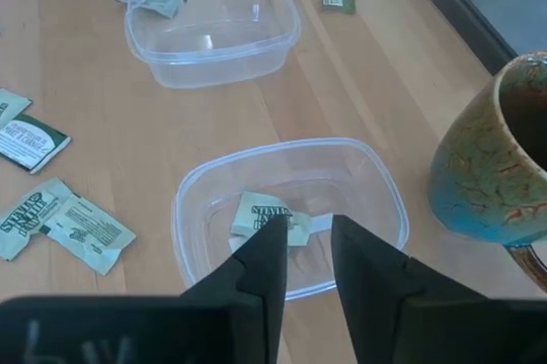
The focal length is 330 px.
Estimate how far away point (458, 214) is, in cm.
22.4
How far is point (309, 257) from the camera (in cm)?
24.3
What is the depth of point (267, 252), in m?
0.076
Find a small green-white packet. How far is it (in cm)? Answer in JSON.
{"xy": [27, 142], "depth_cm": 26.4}
